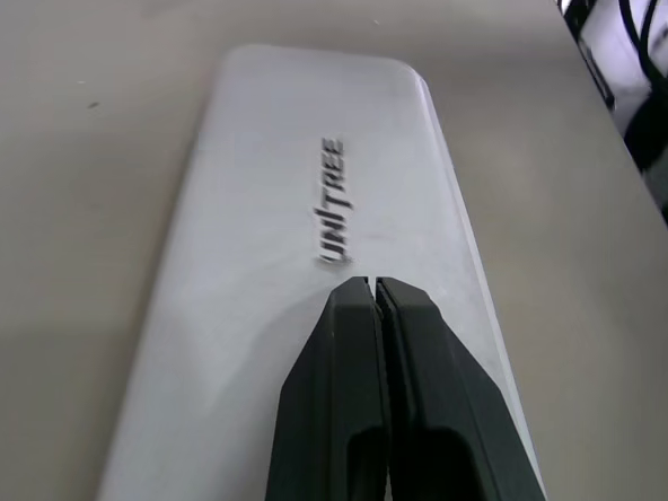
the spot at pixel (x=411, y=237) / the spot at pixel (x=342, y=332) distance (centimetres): 5.6
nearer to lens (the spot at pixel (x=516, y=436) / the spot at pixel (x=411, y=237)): spot at pixel (x=516, y=436)
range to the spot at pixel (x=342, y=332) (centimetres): 7.1
